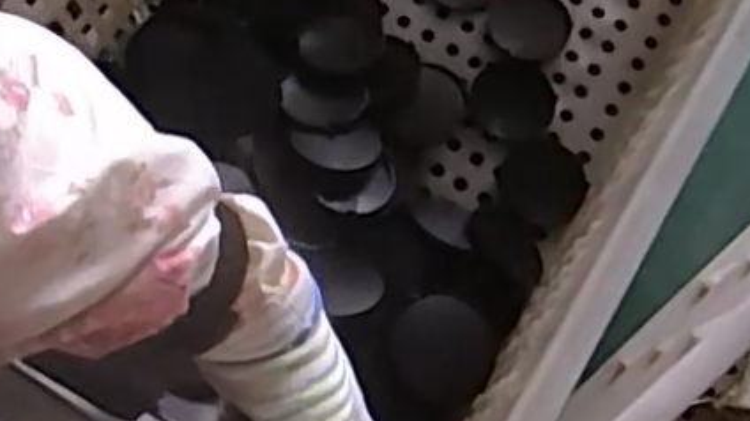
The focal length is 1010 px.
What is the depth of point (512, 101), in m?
0.746
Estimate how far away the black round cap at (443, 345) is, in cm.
62.8
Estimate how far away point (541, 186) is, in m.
0.727
